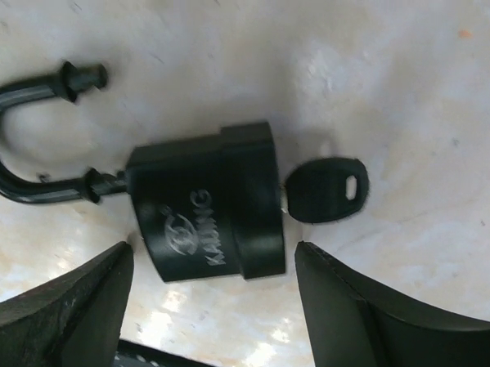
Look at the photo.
Is the black padlock seen at column 200, row 181 positioned less than 3 centimeters from the arm's fingertips? Write 1 for yes and 0 for no.
0

